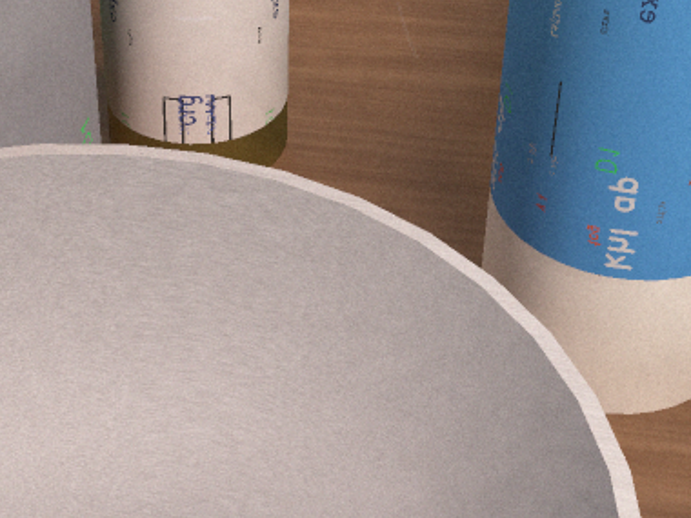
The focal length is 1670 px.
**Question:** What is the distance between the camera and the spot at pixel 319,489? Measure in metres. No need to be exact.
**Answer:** approximately 0.33 metres

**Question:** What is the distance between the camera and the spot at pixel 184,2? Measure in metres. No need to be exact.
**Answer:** approximately 0.40 metres

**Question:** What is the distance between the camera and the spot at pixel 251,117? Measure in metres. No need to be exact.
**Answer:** approximately 0.43 metres

